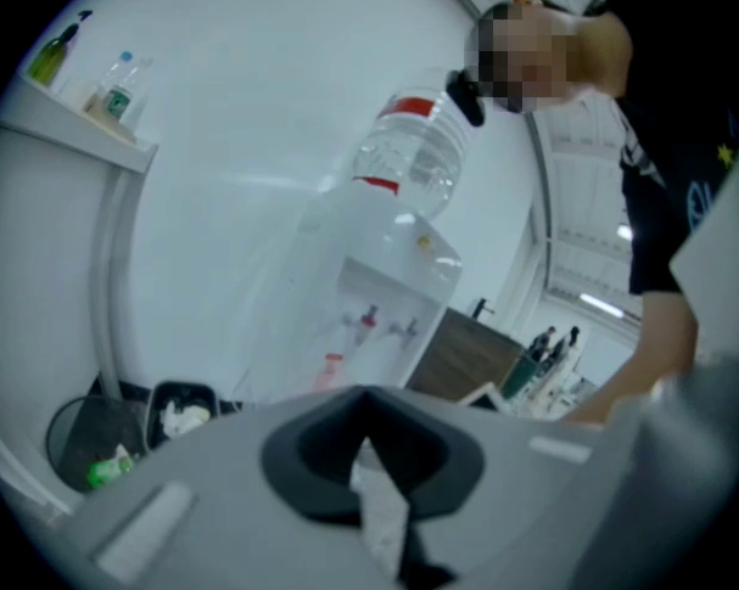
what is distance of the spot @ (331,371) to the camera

About 30.8 centimetres.

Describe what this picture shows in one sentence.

A person leans beside a water dispenser topped with a large clear bottle in a white-walled room, seen from a camera above a gripper.

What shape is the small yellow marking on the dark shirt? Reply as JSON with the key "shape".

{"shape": "star"}

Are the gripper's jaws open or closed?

Closed, or nearly so

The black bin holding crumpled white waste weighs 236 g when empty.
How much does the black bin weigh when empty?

The black bin weighs 236 g when empty.

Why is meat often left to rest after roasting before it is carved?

Resting helps the meat keep its juices when it is cut.

